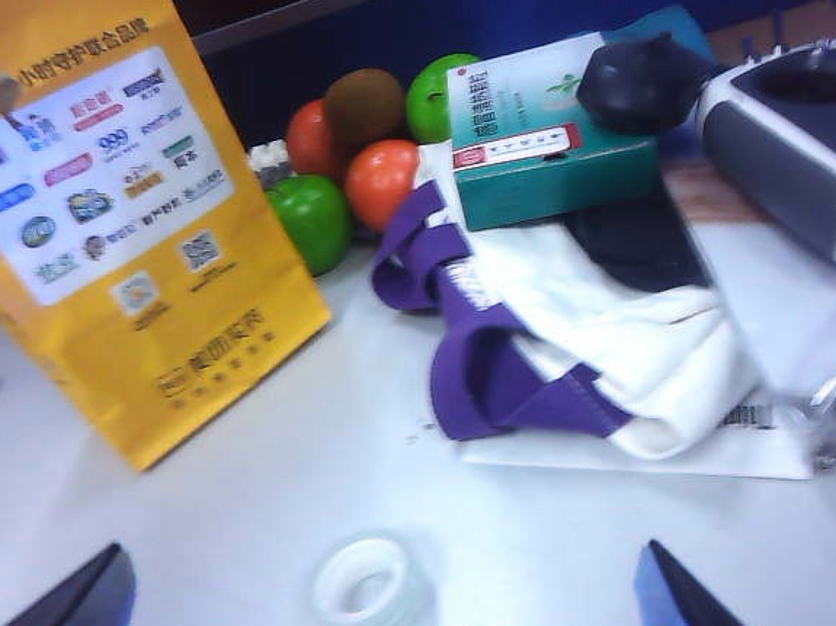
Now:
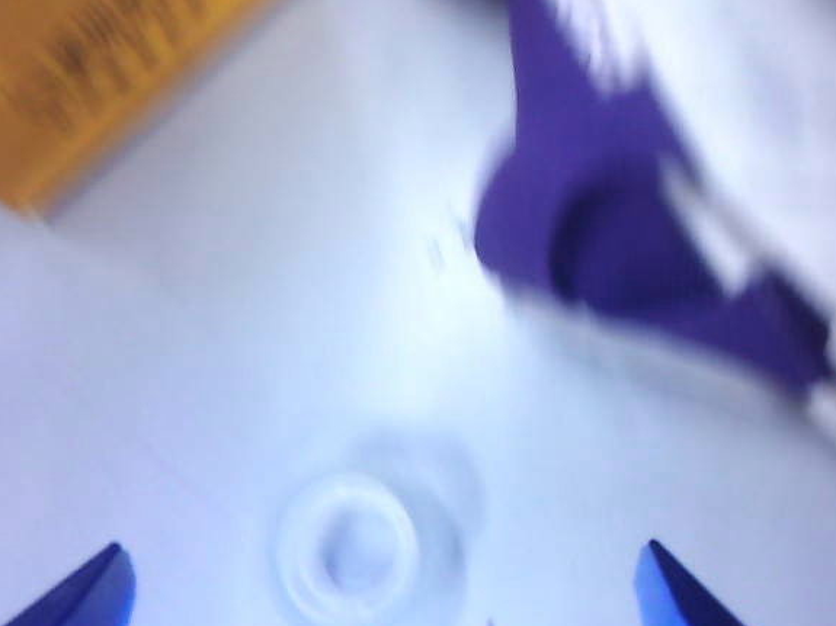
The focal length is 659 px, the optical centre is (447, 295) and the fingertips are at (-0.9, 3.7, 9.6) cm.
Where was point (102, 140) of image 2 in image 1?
[200, 420]
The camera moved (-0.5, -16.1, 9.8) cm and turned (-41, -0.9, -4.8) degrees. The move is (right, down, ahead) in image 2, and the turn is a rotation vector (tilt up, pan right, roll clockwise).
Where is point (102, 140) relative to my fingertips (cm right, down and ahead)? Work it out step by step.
Same point in image 1: (200, 420)
Lens distortion: small
With the camera's turn undone = (200, 420) rotated by (41, 0.9, 4.8) degrees = (188, -114)
Disparity in y = -114 − 140 = -254 px
Pixels from centre = -114 − 295 = -409 px
Depth = (focal length × move down − pixels from centre × move ahead) / disparity = (659 × (-16.1) − (-409) × 9.8) / (-254) = (-10609.9 − (-4008.2)) / (-254) = -6601.7 / (-254) = 26.0 cm
Right of the camera ≈ -13.5 cm
Down from the camera ≈ -6.1 cm
Offset = (right, down, depth) − fingertips = (-13.5, -6.1, 26.0) − (-0.9, 3.7, 9.6) = (-12.6, -9.8, 16.4) cm
If I closed now, would that point be between the fingertips? no
